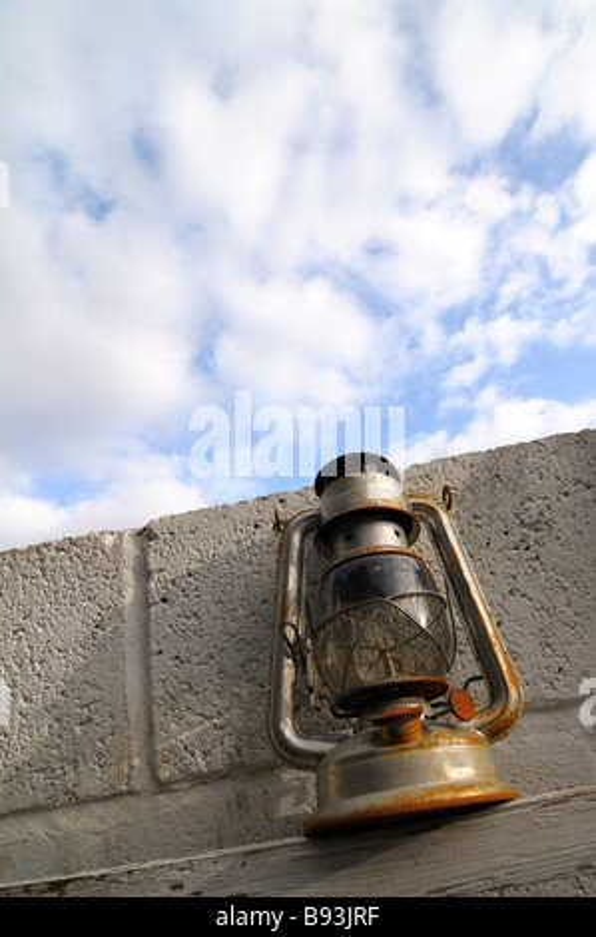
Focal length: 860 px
In the real world, the longest dimension of the rusty lantern at pixel x=385, y=652 is about 9.1 inches.
The rusty lantern at pixel x=385, y=652 measures 5.7 inches across.
Measured across, the lantern metal frame at pixel x=401, y=732 comes to 5.8 inches.
